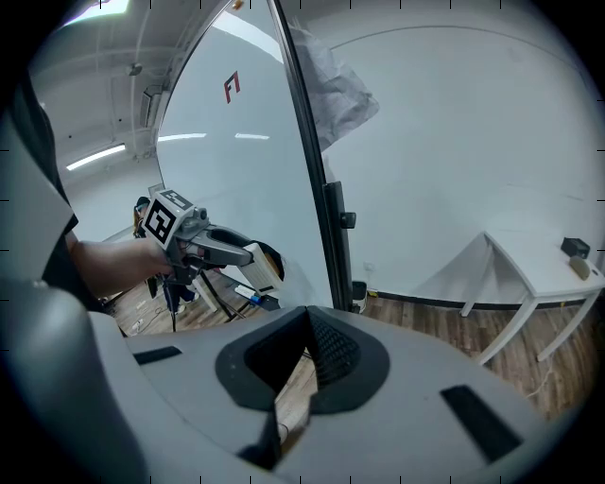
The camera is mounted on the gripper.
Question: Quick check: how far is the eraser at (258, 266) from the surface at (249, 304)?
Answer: 1588 millimetres

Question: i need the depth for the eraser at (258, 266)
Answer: 242 millimetres

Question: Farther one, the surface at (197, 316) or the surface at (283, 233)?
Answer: the surface at (197, 316)

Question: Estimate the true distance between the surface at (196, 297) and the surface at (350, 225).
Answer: 2513 millimetres

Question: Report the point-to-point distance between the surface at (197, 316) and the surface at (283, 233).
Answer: 2062 millimetres

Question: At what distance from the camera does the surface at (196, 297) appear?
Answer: 1785 millimetres

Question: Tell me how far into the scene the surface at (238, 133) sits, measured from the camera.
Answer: 235 millimetres

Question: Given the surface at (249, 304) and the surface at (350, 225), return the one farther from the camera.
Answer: the surface at (249, 304)

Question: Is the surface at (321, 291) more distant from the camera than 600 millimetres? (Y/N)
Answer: N

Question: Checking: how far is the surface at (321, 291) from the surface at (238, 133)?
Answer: 379 millimetres

